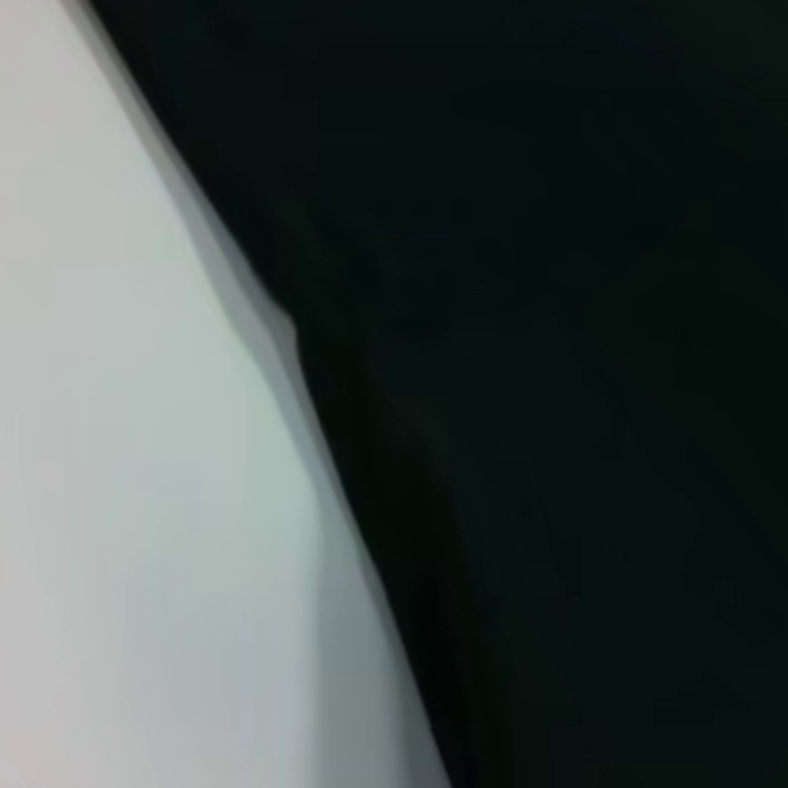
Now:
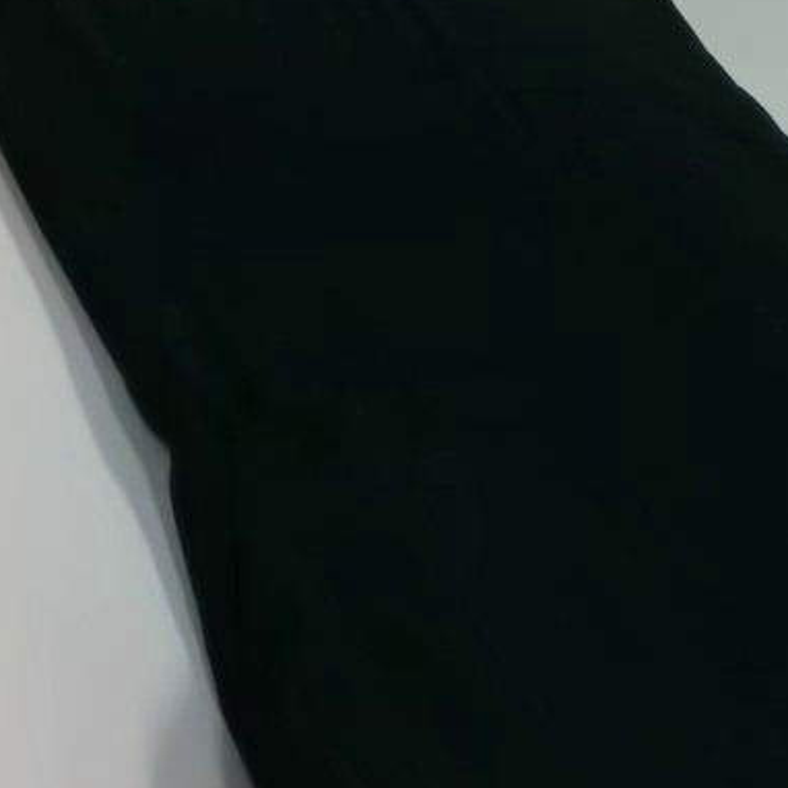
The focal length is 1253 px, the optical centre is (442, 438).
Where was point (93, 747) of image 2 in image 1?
[247, 580]
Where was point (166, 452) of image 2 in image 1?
[292, 324]
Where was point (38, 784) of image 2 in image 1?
[200, 609]
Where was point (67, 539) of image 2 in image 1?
[208, 403]
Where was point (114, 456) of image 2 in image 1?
[245, 332]
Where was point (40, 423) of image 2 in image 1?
[176, 302]
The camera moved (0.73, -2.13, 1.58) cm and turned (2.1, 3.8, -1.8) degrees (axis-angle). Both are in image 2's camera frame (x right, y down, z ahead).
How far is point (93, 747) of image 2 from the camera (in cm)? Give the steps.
Match in image 1: (247, 580)
Lens distortion: small
Without the rotation = (247, 580) rotated by (-2.1, -3.8, 1.8) degrees = (155, 621)
Shift in y = 621 − 747 = -126 px
Pixels from centre = 621 − 438 = 183 px
Depth = (focal length × move down − pixels from centre × move ahead) / shift = (1253 × (-2.13) − 183 × 1.58) / (-126) = (-2668.89 − 289.14) / (-126) = -2958.03 / (-126) = 23.5 cm
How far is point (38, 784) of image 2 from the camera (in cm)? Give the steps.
Match in image 1: (200, 609)
Lens distortion: small
Without the rotation = (200, 609) rotated by (-2.1, -3.8, 1.8) degrees = (105, 650)
Shift in y = 650 − 784 = -134 px
Pixels from centre = 650 − 438 = 212 px
Depth = (focal length × move down − pixels from centre × move ahead) / shift = (1253 × (-2.13) − 212 × 1.58) / (-134) = (-2668.89 − 334.96) / (-134) = -3003.85 / (-134) = 22.4 cm
